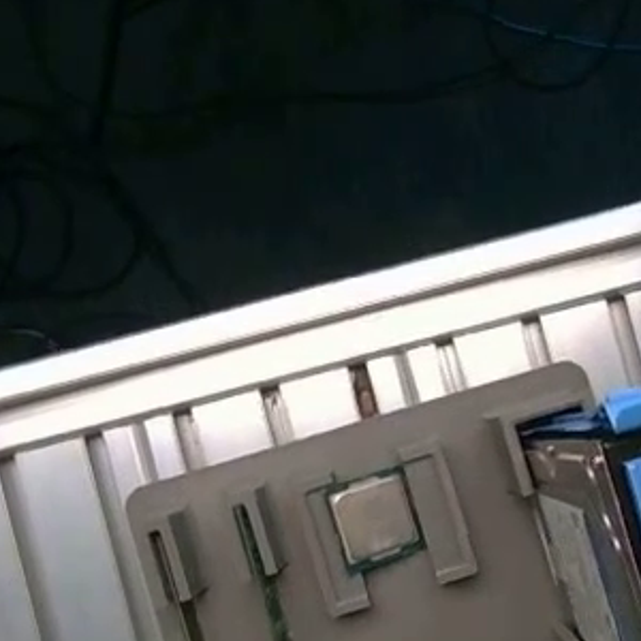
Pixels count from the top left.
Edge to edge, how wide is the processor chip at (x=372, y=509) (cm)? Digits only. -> 3.2
